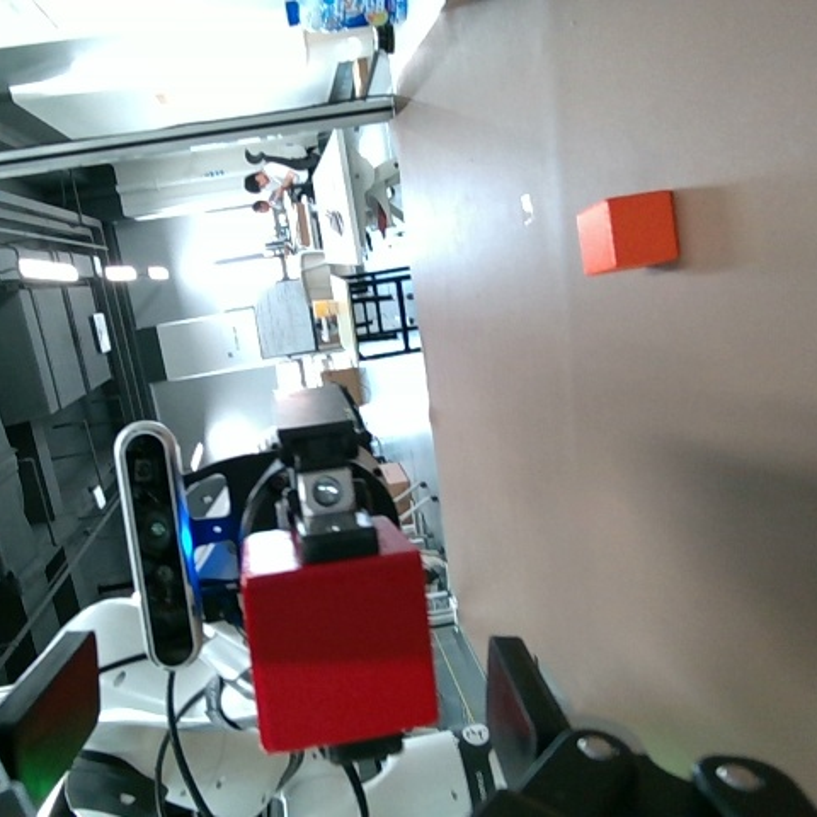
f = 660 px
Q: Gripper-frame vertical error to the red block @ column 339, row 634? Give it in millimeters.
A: 21 down
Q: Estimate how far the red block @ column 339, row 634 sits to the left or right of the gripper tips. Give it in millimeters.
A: 10 to the right
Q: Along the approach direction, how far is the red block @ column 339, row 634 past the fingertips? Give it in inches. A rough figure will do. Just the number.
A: 2
